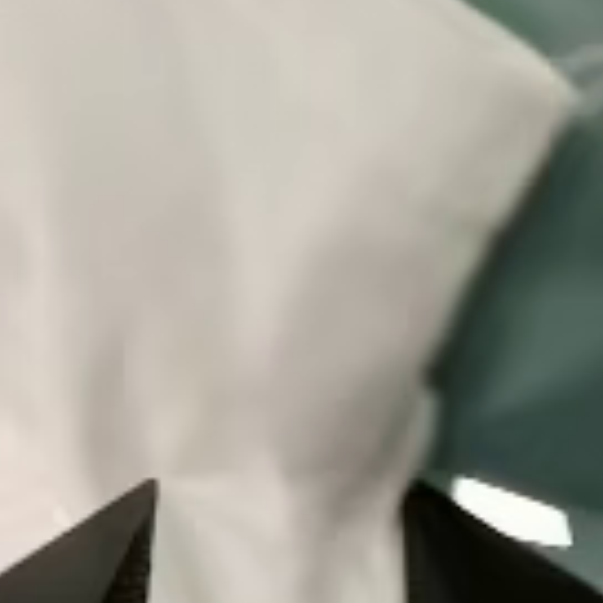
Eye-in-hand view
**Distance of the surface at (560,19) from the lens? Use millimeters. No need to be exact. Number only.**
134

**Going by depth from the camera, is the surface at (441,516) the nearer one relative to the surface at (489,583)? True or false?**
False

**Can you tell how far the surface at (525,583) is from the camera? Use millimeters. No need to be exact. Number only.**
146

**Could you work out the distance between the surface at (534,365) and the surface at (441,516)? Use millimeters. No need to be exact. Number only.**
33

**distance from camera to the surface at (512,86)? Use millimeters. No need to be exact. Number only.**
141

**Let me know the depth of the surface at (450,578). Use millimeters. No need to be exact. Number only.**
158

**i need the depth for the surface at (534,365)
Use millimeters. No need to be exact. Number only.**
157

